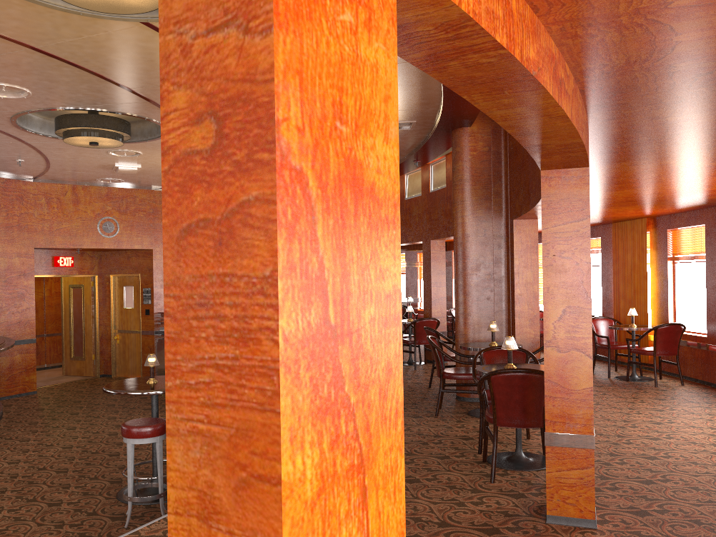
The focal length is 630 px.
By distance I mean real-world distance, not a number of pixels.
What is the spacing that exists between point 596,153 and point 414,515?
2622 mm

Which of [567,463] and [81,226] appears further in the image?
[81,226]

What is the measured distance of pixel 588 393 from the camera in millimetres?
3594

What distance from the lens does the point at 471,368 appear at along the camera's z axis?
6792 mm

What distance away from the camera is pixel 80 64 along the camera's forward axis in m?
5.13

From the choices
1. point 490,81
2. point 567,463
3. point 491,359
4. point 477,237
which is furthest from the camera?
point 477,237

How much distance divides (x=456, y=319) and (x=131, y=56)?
14.5 ft

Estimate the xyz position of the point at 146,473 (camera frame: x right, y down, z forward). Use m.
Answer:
(-2.04, 1.97, 6.07)

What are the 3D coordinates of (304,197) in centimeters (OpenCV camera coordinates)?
(-8, -11, 97)

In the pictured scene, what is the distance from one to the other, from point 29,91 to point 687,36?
18.2 ft

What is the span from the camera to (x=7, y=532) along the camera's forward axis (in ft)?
15.3

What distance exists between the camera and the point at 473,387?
285 inches

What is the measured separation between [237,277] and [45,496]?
5507 millimetres

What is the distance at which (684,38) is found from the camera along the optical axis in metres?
2.19

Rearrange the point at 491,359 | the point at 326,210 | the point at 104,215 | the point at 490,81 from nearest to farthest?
the point at 326,210 → the point at 490,81 → the point at 491,359 → the point at 104,215

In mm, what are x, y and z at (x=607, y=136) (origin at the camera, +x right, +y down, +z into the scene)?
(1462, -774, 3736)

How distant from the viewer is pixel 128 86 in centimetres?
573

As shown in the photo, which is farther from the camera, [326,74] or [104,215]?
[104,215]

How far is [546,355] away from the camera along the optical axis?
3.67 meters

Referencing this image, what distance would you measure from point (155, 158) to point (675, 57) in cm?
790

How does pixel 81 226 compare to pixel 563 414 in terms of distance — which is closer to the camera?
pixel 563 414

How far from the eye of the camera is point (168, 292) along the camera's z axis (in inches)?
41.8

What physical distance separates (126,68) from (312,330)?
497 cm
